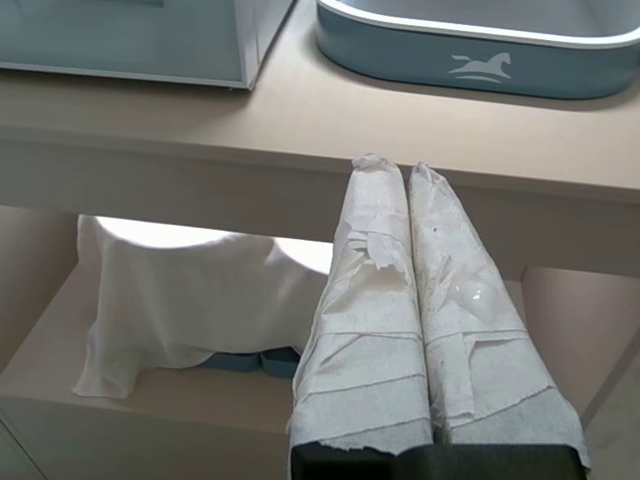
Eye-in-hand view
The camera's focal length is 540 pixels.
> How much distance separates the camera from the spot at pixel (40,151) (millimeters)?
Roughly 473 millimeters.
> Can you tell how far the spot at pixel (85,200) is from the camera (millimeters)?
Looks like 513 millimeters.
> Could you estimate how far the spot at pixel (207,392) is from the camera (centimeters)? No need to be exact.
The spot at pixel (207,392) sits about 84 centimeters away.
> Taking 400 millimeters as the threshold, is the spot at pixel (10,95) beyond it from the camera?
Yes.
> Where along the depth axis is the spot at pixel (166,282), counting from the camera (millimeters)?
745 millimeters or so.
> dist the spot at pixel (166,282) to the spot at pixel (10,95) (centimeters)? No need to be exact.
I'd say 32 centimeters.
